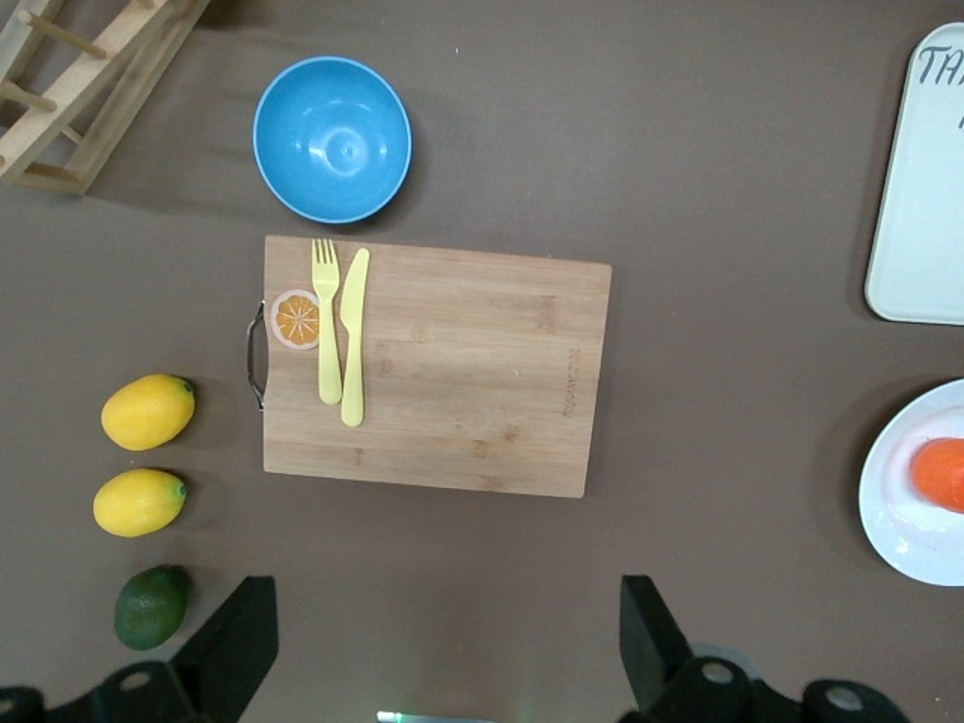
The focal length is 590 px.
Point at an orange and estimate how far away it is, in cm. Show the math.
Location: (942, 472)
Opposite edges: (936, 439), (936, 503)
Apparent size = 503 - 439 = 64 px
Actual size ≈ 6.4 cm
Distance from the camera = focal length · actual size / apparent size = 590 · 6.4 / 64 = 59.0 cm
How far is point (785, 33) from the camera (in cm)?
52.5
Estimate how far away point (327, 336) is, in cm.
56.1
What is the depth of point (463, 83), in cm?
53.4
